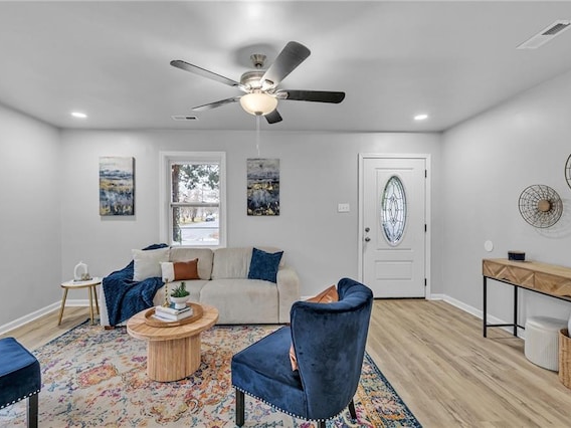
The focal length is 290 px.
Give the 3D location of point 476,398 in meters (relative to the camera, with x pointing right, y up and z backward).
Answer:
(1.35, -1.32, -2.12)

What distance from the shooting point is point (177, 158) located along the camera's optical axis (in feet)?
14.1

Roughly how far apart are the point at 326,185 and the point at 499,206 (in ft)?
6.94

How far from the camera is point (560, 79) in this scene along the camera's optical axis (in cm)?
272

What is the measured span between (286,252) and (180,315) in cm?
223

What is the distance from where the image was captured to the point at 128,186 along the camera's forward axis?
163 inches

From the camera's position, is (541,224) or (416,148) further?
(416,148)

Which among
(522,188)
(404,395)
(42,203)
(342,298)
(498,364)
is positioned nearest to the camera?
(342,298)

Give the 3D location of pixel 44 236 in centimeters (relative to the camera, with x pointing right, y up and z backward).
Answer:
(-322, -30, -374)

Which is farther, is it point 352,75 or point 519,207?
point 519,207

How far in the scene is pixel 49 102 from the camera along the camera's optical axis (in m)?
3.08

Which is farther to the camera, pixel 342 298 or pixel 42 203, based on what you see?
pixel 42 203

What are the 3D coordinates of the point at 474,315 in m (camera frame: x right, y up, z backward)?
(2.39, -1.29, -3.77)

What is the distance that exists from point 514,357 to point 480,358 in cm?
32

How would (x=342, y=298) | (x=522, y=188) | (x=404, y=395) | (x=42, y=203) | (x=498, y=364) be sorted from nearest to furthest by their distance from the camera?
(x=342, y=298), (x=404, y=395), (x=498, y=364), (x=522, y=188), (x=42, y=203)

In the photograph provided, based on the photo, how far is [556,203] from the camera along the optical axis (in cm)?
278

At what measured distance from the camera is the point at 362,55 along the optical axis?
7.42 feet

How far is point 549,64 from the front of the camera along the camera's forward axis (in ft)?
8.23

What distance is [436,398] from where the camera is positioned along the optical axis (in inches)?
83.3

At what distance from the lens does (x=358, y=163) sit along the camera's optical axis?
174 inches

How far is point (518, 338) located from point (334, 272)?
2.17m

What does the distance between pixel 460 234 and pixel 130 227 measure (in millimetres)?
4686

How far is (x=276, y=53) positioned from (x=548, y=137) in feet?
8.81
